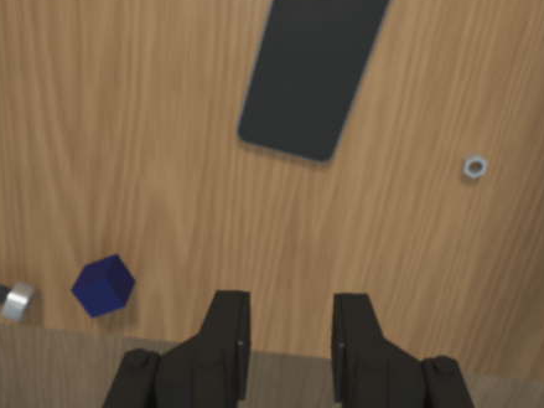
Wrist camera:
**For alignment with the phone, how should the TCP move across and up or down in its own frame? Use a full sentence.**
Depth aside, aligning with the phone needs a move of 0.013 meters to the right and 0.022 meters up.

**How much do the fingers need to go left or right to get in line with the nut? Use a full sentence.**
Laterally, the nut lies away from the gripper tips by 0.136 meters to the right.

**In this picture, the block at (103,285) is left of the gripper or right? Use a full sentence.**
Compared with the jaws, the block at (103,285) is off to the left.

